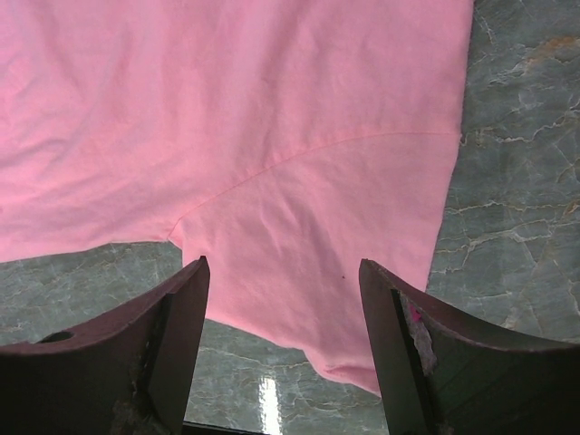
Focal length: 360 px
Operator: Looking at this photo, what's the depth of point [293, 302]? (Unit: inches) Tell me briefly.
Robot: Depth: 10 in.
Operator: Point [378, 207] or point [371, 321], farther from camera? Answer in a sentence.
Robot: That's point [378, 207].
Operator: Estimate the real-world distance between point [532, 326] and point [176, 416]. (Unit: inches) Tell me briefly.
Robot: Straight line: 9 in.
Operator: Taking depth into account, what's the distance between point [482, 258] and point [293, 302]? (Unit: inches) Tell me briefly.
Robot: About 5 in apart.
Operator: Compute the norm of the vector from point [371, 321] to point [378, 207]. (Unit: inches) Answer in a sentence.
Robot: It's about 4 in.
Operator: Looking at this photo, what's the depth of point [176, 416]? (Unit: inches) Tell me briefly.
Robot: 4 in, roughly.
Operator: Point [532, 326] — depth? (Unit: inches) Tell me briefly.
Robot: Maybe 9 in.
